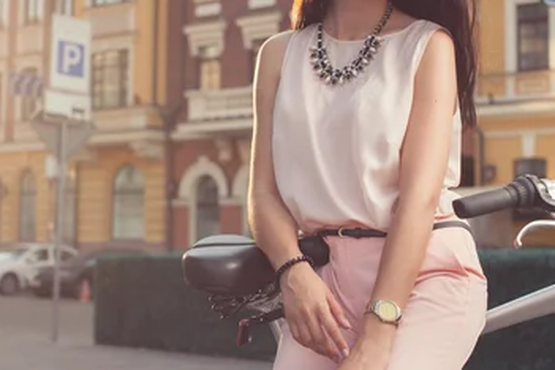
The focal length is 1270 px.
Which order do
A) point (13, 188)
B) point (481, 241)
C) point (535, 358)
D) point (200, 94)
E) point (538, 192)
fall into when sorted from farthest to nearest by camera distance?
1. point (13, 188)
2. point (200, 94)
3. point (481, 241)
4. point (535, 358)
5. point (538, 192)

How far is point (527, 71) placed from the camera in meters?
29.6

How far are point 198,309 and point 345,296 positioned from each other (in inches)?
408

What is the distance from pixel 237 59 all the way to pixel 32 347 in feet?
71.3

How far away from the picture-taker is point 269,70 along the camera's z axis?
9.38ft

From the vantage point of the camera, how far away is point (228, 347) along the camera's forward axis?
41.4 ft

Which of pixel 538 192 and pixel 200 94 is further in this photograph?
pixel 200 94

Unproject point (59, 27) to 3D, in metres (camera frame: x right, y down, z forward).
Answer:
(-2.61, -1.88, 15.13)

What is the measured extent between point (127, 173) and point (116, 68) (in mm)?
3154

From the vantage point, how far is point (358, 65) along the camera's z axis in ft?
8.87

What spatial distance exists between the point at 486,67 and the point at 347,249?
28.4 metres

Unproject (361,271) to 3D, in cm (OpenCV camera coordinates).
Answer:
(17, 18, 261)

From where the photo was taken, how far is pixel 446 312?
2.58m

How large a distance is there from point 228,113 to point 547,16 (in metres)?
9.32

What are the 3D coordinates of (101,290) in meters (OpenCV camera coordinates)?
(-1.97, 1.18, 14.26)

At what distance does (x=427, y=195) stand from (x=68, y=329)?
16.4 meters

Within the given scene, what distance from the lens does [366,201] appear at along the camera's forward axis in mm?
2600

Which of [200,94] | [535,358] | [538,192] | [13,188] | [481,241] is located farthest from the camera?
[13,188]

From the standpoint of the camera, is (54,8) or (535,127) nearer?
(535,127)

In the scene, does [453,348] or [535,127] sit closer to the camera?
[453,348]

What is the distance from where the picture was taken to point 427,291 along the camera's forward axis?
2.58 meters

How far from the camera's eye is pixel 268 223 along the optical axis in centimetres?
269

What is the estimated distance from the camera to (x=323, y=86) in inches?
107
